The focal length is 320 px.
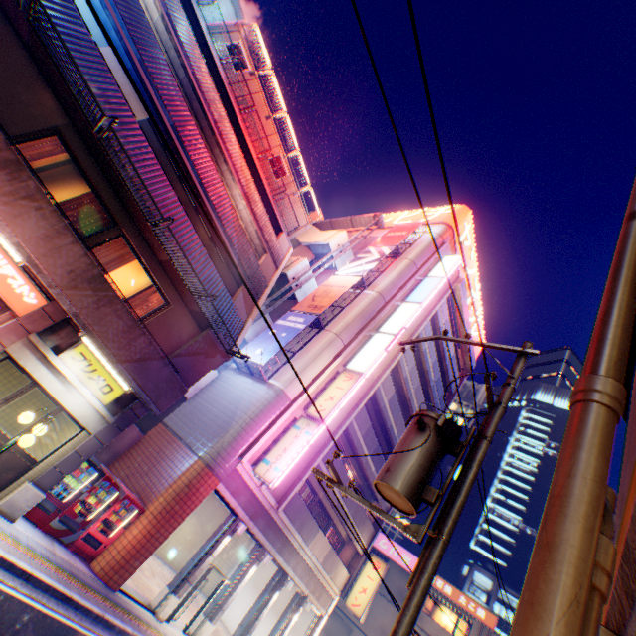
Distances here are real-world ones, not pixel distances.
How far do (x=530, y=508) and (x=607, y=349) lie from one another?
69057mm

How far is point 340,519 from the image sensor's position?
21.5 m

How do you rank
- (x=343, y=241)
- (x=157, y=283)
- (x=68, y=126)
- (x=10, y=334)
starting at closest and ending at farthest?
(x=10, y=334)
(x=68, y=126)
(x=157, y=283)
(x=343, y=241)

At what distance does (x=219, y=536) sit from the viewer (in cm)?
1391

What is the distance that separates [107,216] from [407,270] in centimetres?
1775

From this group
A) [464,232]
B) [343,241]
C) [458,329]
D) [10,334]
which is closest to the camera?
[10,334]

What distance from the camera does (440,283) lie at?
22.2 metres

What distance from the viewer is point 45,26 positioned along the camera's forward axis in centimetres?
693

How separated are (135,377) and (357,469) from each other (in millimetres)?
17813

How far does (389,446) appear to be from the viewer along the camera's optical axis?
984 inches

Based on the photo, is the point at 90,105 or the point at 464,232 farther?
the point at 464,232

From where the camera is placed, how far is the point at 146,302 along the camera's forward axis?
36.8 ft

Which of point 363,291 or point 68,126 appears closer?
point 68,126

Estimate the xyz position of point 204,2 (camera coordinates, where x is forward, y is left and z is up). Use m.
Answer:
(16.02, 5.73, 15.89)

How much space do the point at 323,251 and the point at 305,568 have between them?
819 inches

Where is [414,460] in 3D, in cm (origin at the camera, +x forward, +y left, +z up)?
(525, -160, -235)

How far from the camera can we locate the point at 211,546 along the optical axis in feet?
44.8

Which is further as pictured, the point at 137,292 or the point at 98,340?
the point at 137,292

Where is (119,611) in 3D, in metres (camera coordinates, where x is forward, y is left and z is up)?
(9.98, 6.22, -9.22)

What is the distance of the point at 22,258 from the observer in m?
7.88

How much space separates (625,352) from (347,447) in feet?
69.9

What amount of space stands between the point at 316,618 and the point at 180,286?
21941 mm

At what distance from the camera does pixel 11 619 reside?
6516mm
